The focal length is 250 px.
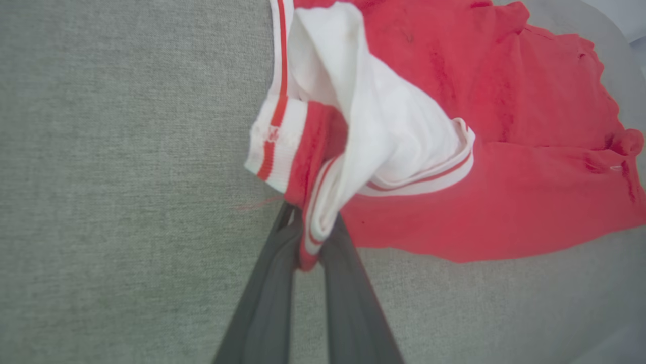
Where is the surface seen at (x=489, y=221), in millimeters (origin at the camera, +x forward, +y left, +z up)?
(190, -130, -38)

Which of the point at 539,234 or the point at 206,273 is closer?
the point at 206,273

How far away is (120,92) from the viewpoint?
0.128 metres

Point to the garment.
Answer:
(383, 142)

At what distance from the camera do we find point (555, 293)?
0.209 meters

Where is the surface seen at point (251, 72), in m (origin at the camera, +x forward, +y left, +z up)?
(0.152, 0.043, 0.061)

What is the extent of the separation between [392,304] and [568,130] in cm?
25.5

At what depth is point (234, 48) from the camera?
0.499 ft

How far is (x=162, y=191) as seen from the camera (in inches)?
4.88

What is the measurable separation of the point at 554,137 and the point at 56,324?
38.0cm

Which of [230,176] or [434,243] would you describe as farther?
[434,243]

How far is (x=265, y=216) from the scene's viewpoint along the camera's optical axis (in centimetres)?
13.6

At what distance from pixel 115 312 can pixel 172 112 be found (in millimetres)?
101

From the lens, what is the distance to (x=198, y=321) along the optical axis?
120 millimetres

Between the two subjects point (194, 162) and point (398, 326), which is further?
point (398, 326)

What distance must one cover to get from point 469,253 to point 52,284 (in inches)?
9.44

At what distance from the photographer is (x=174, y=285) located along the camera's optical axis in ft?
0.390

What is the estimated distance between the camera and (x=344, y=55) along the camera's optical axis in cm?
8.2
